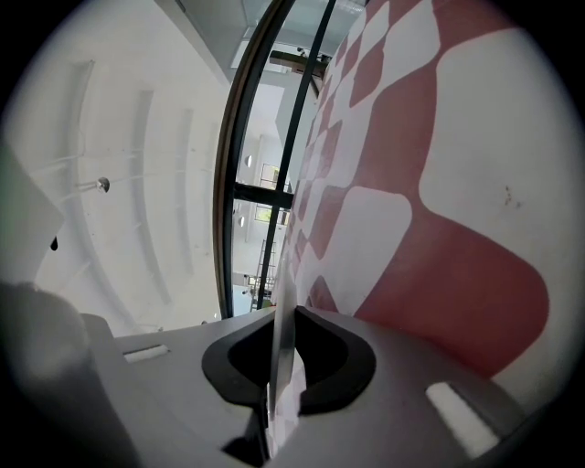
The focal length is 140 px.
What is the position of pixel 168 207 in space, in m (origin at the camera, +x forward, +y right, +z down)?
(2.759, -3.152, -0.750)

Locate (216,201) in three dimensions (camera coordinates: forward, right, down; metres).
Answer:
(0.455, -0.279, -0.127)

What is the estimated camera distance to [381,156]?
0.079 metres

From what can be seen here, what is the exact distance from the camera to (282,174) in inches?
17.83

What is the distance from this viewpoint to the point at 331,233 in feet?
0.462

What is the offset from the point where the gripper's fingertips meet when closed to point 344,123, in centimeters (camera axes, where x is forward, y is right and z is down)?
(2.9, 6.9, -19.1)

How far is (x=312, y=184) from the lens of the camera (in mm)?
238

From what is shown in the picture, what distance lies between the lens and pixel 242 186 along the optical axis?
0.454 metres

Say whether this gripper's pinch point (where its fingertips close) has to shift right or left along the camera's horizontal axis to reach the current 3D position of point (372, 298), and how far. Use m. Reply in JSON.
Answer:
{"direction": "right", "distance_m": 0.055}

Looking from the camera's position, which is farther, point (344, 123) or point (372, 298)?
point (344, 123)

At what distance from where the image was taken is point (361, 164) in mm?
102

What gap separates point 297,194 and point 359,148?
0.836ft

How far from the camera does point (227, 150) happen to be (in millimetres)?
384

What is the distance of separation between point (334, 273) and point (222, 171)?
0.475 m

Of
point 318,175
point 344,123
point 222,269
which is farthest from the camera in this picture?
point 222,269

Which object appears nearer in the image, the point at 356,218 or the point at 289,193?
the point at 356,218

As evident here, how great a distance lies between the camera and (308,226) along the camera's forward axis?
0.732ft

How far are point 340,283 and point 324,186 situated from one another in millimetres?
126

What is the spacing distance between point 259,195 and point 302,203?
0.244 metres

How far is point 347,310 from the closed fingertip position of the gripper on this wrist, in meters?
0.050

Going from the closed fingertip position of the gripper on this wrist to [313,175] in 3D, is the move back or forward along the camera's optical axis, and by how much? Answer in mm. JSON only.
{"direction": "forward", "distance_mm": 133}

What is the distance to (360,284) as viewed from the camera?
0.281 ft

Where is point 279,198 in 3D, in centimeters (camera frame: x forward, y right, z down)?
(48.3, -5.0, -13.5)

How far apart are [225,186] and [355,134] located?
448mm

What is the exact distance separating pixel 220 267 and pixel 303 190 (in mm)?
505

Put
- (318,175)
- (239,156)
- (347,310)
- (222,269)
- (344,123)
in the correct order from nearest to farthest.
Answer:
(347,310) < (344,123) < (318,175) < (239,156) < (222,269)

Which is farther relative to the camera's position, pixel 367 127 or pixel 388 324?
pixel 367 127
